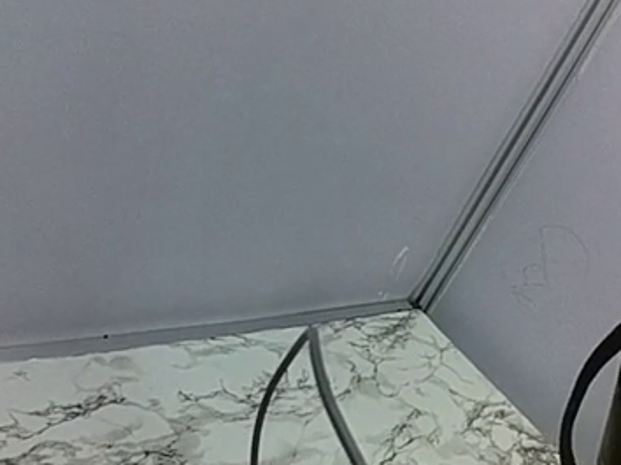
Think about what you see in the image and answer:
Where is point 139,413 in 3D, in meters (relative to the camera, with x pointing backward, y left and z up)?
(-0.553, 0.173, -0.174)

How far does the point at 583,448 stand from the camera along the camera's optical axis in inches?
29.94

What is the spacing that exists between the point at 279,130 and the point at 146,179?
14.6cm

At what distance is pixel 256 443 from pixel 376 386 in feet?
0.691

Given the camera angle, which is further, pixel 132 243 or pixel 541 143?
pixel 541 143

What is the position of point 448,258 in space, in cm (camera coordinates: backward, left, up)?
(-94.5, -22.4, -4.2)

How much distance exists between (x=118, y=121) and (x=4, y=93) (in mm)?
107

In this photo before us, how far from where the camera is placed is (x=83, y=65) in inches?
17.63

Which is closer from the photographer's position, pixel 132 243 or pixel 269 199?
pixel 132 243

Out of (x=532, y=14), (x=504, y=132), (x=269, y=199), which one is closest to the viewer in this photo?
(x=269, y=199)

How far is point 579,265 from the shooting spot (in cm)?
78.9

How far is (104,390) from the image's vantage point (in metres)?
0.559

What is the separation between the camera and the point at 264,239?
27.30 inches

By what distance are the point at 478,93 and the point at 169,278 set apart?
45.2cm

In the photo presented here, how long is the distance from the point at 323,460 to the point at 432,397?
8.68 inches

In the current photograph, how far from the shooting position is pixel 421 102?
0.698m

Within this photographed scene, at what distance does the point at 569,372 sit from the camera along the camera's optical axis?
2.604 feet

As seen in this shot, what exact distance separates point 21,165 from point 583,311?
730mm

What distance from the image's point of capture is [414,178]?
0.786m

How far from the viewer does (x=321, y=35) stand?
561mm

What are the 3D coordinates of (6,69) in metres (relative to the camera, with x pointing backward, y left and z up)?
(-0.410, 0.238, 0.126)

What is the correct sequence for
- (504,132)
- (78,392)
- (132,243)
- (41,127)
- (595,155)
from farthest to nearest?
(504,132) > (595,155) > (132,243) > (78,392) > (41,127)

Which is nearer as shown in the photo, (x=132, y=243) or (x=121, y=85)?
(x=121, y=85)
